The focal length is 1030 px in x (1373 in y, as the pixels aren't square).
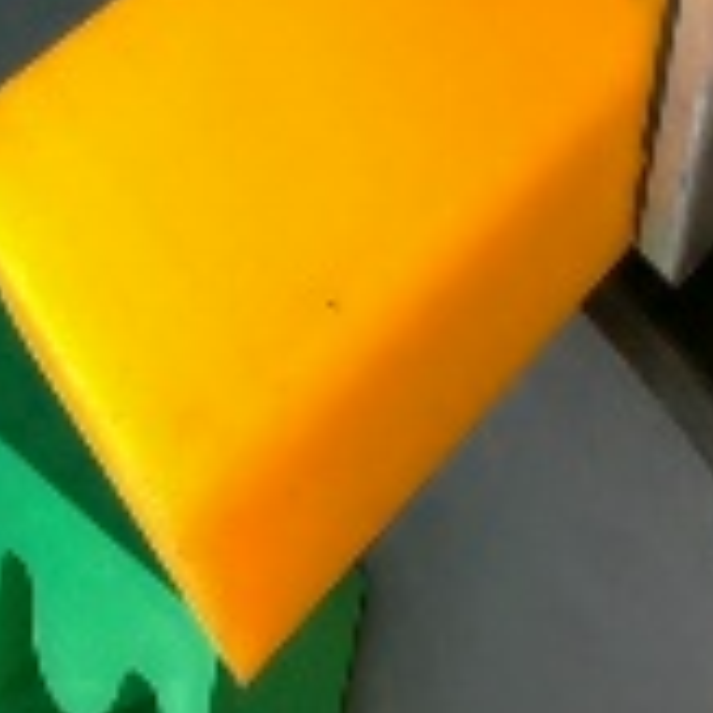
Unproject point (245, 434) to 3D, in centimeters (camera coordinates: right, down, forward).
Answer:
(-1.0, 0.5, 9.7)

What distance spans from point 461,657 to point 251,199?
0.506 feet

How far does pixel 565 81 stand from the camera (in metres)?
0.118

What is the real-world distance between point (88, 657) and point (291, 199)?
6.44 inches

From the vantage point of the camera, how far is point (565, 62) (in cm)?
11.9

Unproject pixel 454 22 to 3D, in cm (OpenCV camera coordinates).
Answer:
(1.2, -3.0, 12.2)

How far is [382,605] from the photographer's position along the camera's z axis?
256 mm

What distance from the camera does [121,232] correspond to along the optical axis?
0.347ft

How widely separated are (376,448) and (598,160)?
0.039m

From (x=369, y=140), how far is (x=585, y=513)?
0.126 m

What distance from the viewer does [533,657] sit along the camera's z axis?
9.04 inches

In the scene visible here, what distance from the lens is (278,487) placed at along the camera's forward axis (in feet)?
0.332

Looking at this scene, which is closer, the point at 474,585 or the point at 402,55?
the point at 402,55

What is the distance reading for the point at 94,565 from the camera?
24.5 cm

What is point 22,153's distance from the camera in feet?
0.366

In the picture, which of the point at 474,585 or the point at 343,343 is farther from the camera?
the point at 474,585

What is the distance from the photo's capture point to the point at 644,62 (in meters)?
0.120

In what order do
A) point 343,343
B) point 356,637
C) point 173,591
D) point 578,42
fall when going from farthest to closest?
point 356,637, point 173,591, point 578,42, point 343,343

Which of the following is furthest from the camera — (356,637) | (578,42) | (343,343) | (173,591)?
(356,637)

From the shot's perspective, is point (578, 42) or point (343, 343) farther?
point (578, 42)

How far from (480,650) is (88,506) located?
95 mm

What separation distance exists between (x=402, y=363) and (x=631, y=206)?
0.152 feet

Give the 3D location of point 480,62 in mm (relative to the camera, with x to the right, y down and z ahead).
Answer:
(15, -26, 119)
